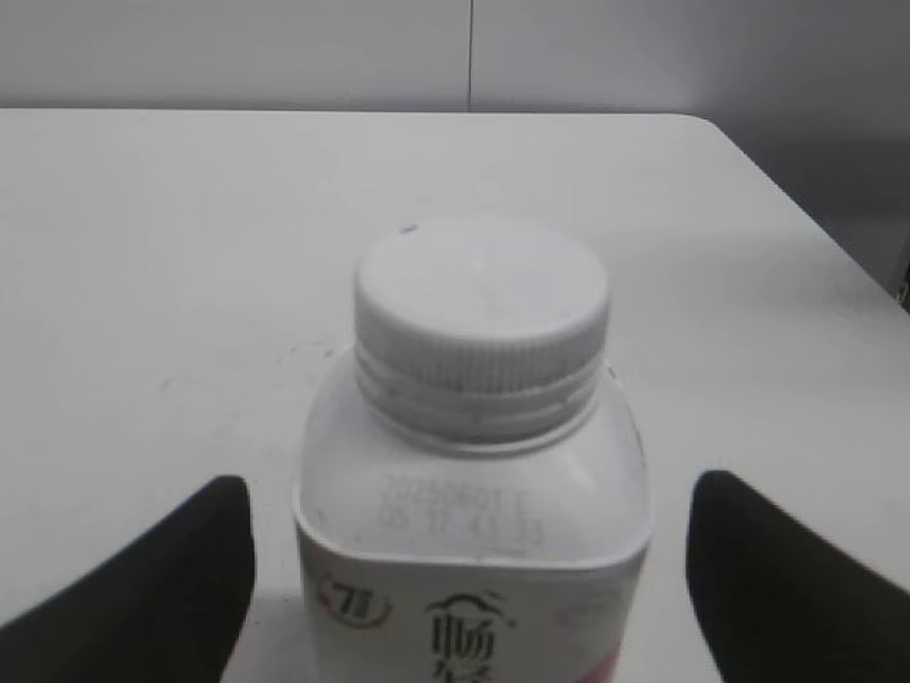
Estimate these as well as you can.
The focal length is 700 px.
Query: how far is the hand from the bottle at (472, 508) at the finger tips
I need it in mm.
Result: The fingertips are 22 mm from the bottle at (472, 508).
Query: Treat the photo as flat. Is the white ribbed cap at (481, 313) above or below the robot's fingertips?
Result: The white ribbed cap at (481, 313) appears above the robot's fingertips in the photo.
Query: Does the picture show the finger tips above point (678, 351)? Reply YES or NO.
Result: NO.
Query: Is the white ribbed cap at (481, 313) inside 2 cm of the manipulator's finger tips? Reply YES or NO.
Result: NO.
